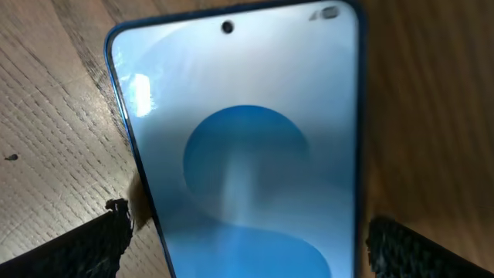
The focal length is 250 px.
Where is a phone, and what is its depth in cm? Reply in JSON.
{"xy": [237, 77], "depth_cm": 7.9}
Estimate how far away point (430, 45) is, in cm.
7.9
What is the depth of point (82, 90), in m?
0.085
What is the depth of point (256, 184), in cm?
9.2
